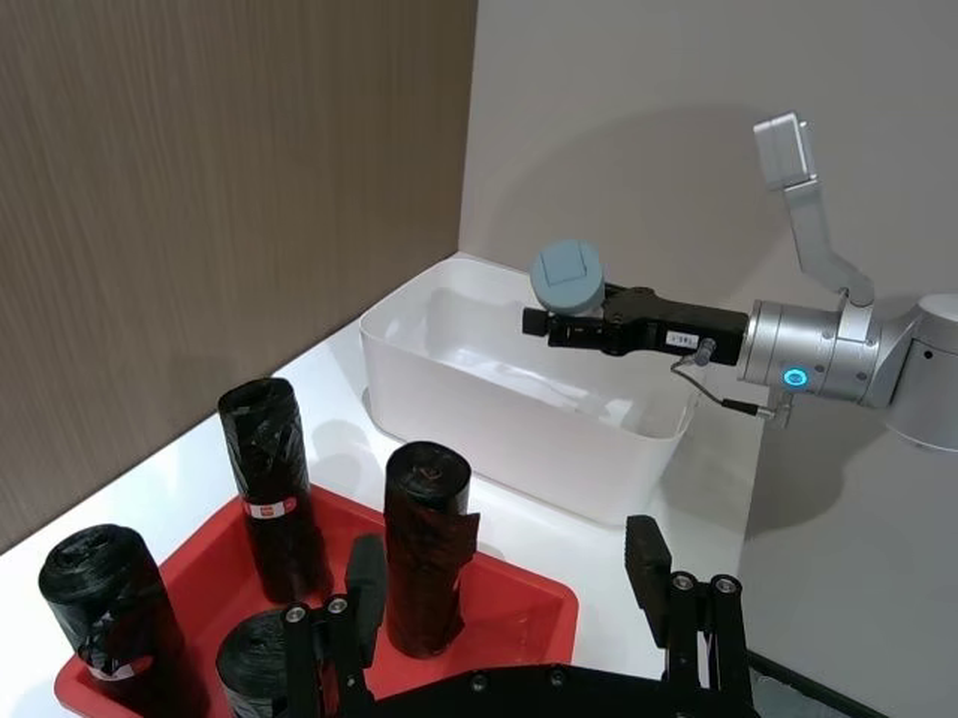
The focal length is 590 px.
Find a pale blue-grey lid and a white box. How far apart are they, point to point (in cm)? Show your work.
Pale blue-grey lid: pixel (566, 272), depth ≈ 41.0 cm
White box: pixel (574, 427), depth ≈ 44.0 cm
Gap across the image ≈ 11.1 cm
Depth gap = 44.0 − 41.0 = 3.0 cm
Distance = √(gap across the image² + depth gap²) = √(11.1² + 3.0²) = 11.5 cm
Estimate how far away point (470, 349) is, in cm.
68.3
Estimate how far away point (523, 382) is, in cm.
65.3
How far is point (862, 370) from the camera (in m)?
0.358
